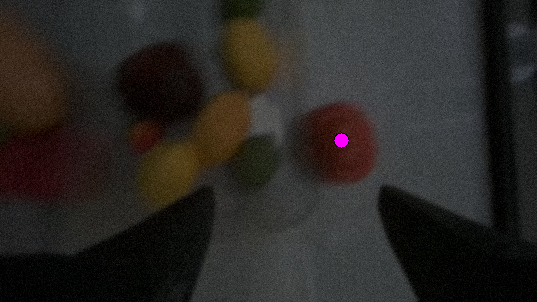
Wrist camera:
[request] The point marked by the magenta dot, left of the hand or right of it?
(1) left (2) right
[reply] 2
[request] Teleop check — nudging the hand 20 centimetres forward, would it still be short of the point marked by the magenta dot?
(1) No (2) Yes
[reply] 1
